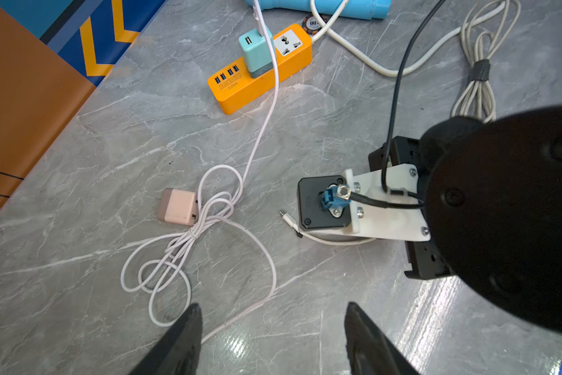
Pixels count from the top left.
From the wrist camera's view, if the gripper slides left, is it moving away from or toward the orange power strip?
toward
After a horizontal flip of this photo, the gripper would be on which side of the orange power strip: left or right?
left
